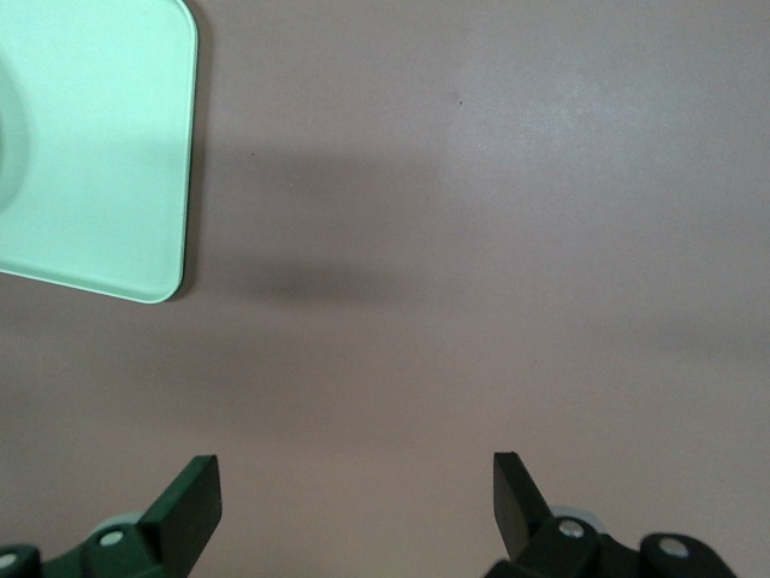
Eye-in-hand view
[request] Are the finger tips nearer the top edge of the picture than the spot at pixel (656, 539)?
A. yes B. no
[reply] A. yes
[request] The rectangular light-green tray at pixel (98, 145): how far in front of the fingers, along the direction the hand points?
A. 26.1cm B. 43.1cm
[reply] A. 26.1cm
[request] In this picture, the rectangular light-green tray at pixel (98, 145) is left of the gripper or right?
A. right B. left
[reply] B. left
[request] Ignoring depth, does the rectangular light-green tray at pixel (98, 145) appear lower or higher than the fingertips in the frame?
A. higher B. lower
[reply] A. higher
